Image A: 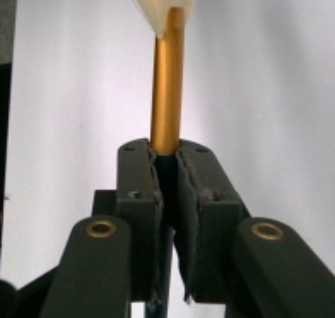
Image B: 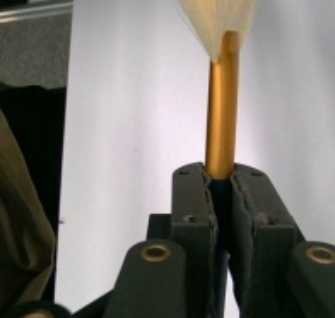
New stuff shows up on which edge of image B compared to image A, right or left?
left
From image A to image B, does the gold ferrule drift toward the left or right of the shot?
right
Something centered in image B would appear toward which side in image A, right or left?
left
